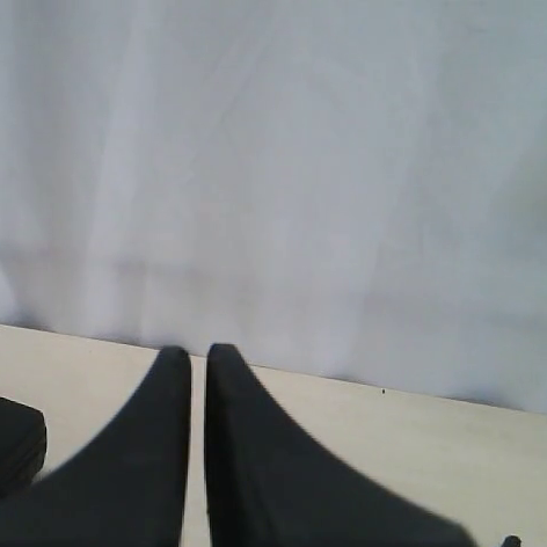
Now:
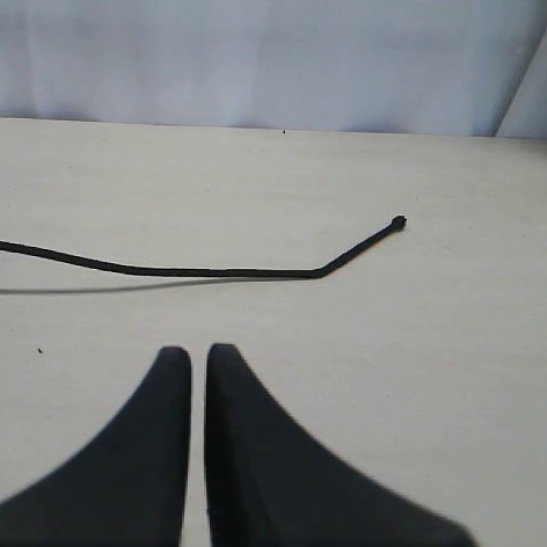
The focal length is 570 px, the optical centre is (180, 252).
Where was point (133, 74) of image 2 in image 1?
[236, 319]
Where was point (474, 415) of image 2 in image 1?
out of view
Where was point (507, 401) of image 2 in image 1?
out of view
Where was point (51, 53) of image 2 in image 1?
[163, 293]
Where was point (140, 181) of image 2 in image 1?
hidden
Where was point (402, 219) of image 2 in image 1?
[517, 540]
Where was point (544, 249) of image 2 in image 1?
out of view
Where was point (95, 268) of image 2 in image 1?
out of view
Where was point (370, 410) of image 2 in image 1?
out of view
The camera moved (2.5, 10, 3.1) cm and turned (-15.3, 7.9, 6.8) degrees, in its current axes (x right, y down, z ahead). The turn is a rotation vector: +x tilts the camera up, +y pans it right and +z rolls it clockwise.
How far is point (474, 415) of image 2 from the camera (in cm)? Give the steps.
Match in image 1: out of view, so can't triangulate
Depth by eye ≈ 35.0 cm
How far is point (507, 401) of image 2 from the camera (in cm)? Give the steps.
Match in image 1: out of view, so can't triangulate
Depth by eye ≈ 36.1 cm
